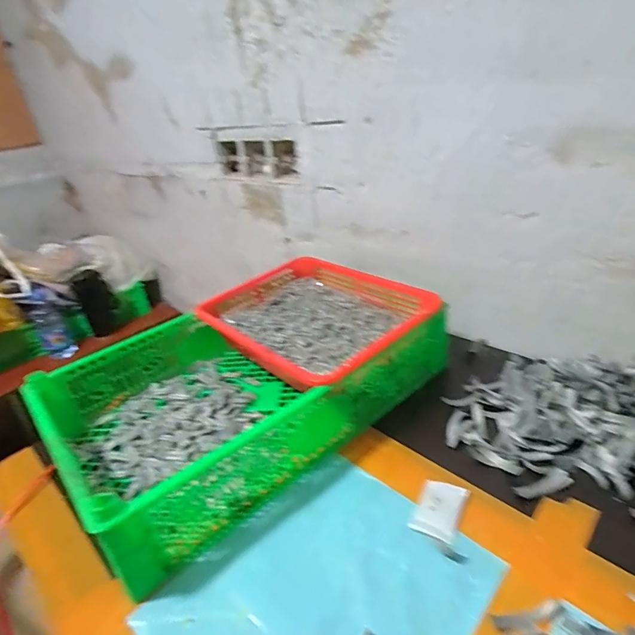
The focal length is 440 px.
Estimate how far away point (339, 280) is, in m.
0.600
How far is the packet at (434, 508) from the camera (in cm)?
42.9
